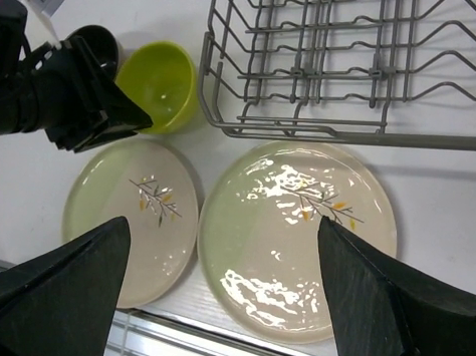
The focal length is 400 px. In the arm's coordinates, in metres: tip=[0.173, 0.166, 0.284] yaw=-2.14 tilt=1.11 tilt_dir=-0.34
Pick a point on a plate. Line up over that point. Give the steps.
Plate: pixel (266, 205)
Going straight down, the gripper lands at: (347, 246)
Offset right in the image ~ -0.083 m
Offset up in the image ~ 0.045 m
Image right, in the arm's axes = (cos(yaw), sin(yaw)) = (cos(-2.14), sin(-2.14)) = (-0.539, -0.842)
Image up, in the arm's axes = (-sin(yaw), cos(yaw)) = (0.842, -0.539)
Move = offset right * image right + offset up * image up = -0.083 * (-0.539, -0.842) + 0.045 * (0.842, -0.539) = (0.083, 0.046) m
Goal = tip + move = (0.173, 0.166) + (0.083, 0.046) = (0.256, 0.212) m
Distance to move = sqrt(0.083**2 + 0.046**2) = 0.095 m
Lined up before the move (within 0.02 m)? 0.095 >= 0.02, so no
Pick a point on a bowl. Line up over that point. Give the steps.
Bowl: pixel (158, 76)
Going straight down, the gripper lands at: (347, 246)
Offset right in the image ~ -0.220 m
Offset up in the image ~ 0.213 m
Image right, in the arm's axes = (cos(yaw), sin(yaw)) = (cos(-2.14), sin(-2.14)) = (-0.539, -0.842)
Image up, in the arm's axes = (-sin(yaw), cos(yaw)) = (0.842, -0.539)
Move = offset right * image right + offset up * image up = -0.220 * (-0.539, -0.842) + 0.213 * (0.842, -0.539) = (0.298, 0.070) m
Goal = tip + move = (0.173, 0.166) + (0.298, 0.070) = (0.471, 0.236) m
Distance to move = sqrt(0.298**2 + 0.070**2) = 0.306 m
Lined up before the move (within 0.02 m)? 0.306 >= 0.02, so no
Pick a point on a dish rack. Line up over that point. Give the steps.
Dish rack: pixel (419, 52)
Going straight down, the gripper lands at: (347, 246)
Offset right in the image ~ 0.080 m
Offset up in the image ~ 0.194 m
Image right, in the arm's axes = (cos(yaw), sin(yaw)) = (cos(-2.14), sin(-2.14)) = (-0.539, -0.842)
Image up, in the arm's axes = (-sin(yaw), cos(yaw)) = (0.842, -0.539)
Move = offset right * image right + offset up * image up = 0.080 * (-0.539, -0.842) + 0.194 * (0.842, -0.539) = (0.120, -0.172) m
Goal = tip + move = (0.173, 0.166) + (0.120, -0.172) = (0.293, -0.006) m
Distance to move = sqrt(0.120**2 + (-0.172)**2) = 0.210 m
Lined up before the move (within 0.02 m)? 0.210 >= 0.02, so no
